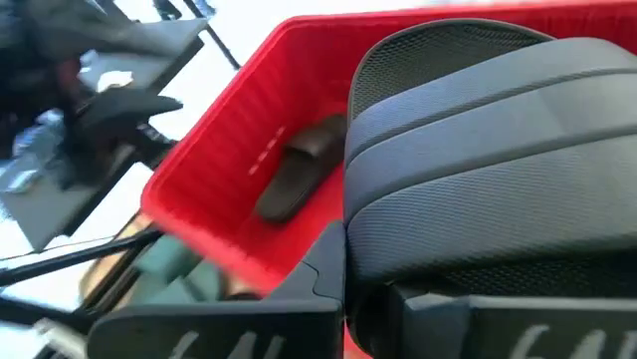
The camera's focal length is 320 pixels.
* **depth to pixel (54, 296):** 60.6 cm
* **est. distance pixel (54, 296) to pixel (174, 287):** 25.6 cm
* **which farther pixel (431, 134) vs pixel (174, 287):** Pixel (174, 287)
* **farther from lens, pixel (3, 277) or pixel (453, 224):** Pixel (3, 277)
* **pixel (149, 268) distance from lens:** 60.4 cm
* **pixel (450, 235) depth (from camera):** 7.0 cm
